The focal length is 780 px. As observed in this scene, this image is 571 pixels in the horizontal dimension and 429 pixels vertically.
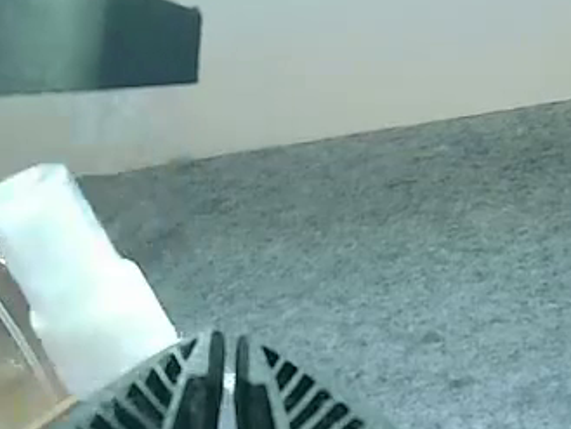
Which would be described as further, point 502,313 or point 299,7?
point 299,7

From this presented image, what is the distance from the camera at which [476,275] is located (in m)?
0.327

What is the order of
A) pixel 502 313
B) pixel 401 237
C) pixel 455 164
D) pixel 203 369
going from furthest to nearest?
1. pixel 455 164
2. pixel 401 237
3. pixel 502 313
4. pixel 203 369

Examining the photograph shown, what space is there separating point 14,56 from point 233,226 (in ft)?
1.083

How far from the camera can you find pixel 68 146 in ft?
1.764

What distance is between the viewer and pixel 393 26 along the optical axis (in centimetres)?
43.0

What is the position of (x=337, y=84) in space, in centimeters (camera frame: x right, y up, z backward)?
(3.1, 7.7, -45.8)

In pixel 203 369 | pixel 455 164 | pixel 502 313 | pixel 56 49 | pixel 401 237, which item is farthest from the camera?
pixel 455 164

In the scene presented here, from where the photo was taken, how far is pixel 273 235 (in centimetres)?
40.5

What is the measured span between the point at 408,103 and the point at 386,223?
103mm

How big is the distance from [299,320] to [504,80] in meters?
0.191

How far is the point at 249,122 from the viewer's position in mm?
489

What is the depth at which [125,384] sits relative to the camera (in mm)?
113

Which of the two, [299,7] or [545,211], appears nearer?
[545,211]

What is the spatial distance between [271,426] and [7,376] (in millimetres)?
292

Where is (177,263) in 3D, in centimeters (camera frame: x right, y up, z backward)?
(-5.6, -2.5, -40.9)

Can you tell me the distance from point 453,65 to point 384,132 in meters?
0.056

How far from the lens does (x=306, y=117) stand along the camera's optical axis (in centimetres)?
47.6

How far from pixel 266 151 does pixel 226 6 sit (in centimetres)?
9.4

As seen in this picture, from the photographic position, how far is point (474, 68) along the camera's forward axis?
433 millimetres

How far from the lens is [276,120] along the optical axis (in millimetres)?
483

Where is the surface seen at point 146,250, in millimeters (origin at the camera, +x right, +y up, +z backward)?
(-77, -20, -431)

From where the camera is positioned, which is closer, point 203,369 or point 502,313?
point 203,369
